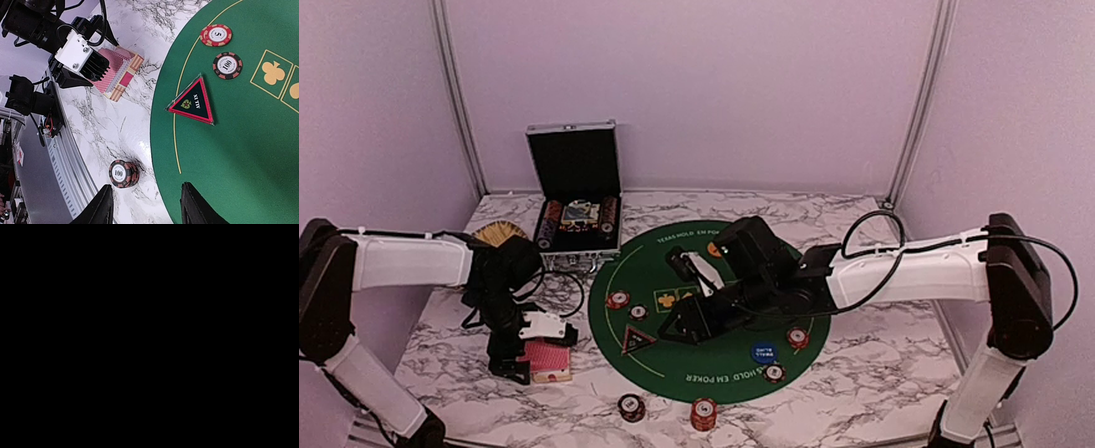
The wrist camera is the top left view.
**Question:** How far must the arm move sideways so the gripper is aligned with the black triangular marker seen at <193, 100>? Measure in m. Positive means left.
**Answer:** -0.062

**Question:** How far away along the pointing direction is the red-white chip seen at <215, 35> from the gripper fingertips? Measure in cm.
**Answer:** 16.4

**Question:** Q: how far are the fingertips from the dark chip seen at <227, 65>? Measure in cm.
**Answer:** 17.8

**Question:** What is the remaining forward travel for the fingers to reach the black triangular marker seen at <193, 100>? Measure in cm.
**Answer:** 12.4

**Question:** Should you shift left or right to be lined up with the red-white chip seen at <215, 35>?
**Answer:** right

